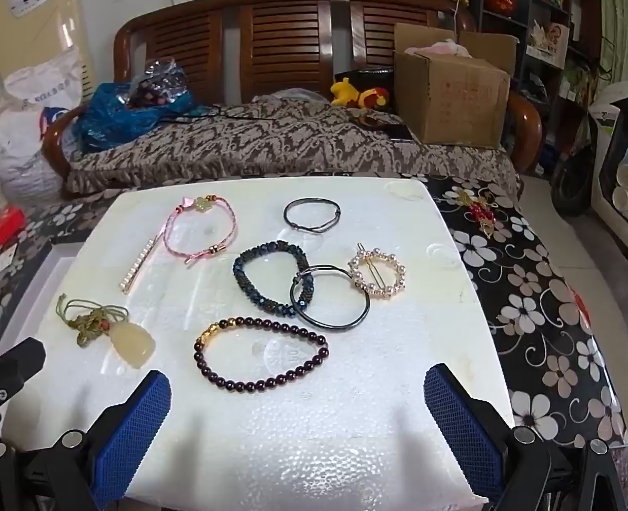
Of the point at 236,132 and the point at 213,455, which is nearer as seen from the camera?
the point at 213,455

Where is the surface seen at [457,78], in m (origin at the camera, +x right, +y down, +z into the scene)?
(0.404, -0.503, 0.710)

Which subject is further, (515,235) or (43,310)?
(515,235)

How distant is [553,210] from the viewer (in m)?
1.295

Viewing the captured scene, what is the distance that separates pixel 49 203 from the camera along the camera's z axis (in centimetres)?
88.9

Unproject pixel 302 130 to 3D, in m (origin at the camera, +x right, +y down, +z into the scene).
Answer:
(-0.033, -0.384, 0.908)

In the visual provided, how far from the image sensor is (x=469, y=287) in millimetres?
206

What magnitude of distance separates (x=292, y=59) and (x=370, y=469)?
1366 millimetres

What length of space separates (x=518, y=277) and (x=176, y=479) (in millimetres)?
414

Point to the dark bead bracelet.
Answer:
(259, 354)

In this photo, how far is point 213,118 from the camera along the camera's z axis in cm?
108.9

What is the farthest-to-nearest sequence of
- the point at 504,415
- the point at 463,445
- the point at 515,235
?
1. the point at 515,235
2. the point at 504,415
3. the point at 463,445

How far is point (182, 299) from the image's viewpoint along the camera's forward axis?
0.200 m

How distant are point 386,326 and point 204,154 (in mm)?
804

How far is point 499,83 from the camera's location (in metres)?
0.707

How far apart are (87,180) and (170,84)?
53.7cm

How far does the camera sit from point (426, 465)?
0.401 ft

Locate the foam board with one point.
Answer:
(349, 456)

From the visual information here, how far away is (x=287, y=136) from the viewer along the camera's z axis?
2.870 feet
